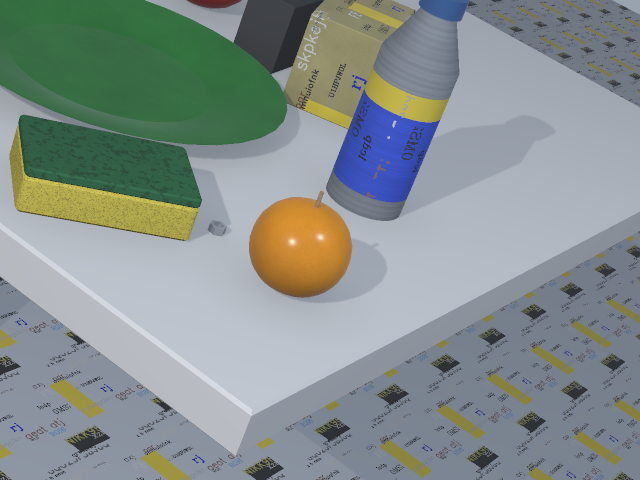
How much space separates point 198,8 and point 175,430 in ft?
3.440

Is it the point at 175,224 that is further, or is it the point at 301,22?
the point at 301,22

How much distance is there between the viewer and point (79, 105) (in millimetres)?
931

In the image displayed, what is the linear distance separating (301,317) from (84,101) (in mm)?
245

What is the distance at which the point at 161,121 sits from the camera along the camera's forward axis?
3.144 ft

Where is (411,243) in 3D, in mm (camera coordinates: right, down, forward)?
(61, 2, 937)

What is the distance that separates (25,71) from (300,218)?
0.267 m

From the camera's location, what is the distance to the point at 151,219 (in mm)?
818

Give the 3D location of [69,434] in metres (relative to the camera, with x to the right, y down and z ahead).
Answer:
(-0.359, 0.279, 2.020)

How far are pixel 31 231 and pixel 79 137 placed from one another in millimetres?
79

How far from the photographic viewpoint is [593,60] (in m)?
4.624

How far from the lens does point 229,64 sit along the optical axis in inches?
42.06

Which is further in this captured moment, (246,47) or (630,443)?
(630,443)

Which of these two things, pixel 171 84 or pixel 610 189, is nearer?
pixel 171 84

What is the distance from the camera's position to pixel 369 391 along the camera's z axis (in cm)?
239.6

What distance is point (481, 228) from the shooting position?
99.8 centimetres

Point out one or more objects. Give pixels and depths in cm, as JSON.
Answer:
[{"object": "box", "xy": [340, 55], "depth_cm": 105.0}, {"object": "sponge", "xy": [103, 179], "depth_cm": 80.0}]

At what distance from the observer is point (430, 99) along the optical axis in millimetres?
910
